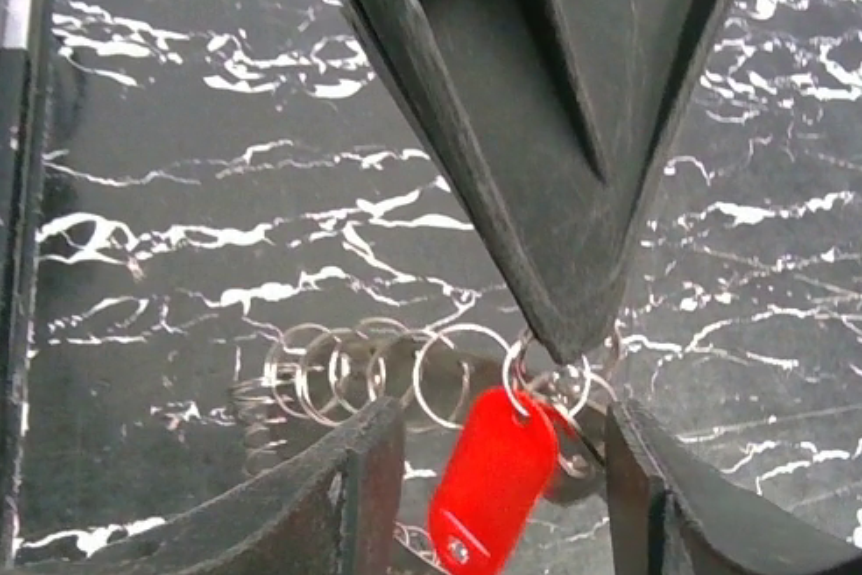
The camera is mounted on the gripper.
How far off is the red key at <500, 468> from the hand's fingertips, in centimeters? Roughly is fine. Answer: 1
